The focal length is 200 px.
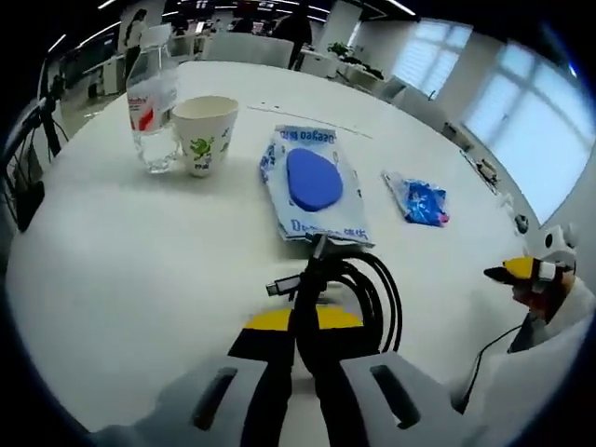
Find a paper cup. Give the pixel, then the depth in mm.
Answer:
(205, 132), 161 mm

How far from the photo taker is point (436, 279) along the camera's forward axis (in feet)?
0.727

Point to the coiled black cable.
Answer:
(359, 288)

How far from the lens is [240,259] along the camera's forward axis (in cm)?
16.9

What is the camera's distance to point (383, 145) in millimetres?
420

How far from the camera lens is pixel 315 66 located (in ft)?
7.484

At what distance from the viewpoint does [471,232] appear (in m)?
0.344

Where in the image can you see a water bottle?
(153, 107)

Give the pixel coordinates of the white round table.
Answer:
(131, 252)

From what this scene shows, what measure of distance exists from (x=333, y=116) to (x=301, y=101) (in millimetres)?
101

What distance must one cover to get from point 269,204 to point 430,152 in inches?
25.69

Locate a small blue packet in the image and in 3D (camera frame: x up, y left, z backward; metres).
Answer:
[419,201], at (0.034, -0.201, -0.299)

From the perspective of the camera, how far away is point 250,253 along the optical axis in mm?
174

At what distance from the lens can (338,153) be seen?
0.297m

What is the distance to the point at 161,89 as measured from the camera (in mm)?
119

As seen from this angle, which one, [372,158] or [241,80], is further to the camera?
[241,80]

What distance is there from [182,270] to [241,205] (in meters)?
0.092

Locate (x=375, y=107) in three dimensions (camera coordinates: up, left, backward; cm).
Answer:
(46.9, -29.7, -67.7)

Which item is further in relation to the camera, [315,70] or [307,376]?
[315,70]

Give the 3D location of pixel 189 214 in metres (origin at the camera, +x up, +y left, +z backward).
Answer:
(0.007, 0.117, -0.177)

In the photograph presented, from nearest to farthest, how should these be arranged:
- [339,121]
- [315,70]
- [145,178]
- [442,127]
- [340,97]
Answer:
[145,178], [339,121], [340,97], [442,127], [315,70]

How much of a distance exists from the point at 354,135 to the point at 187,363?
471 millimetres
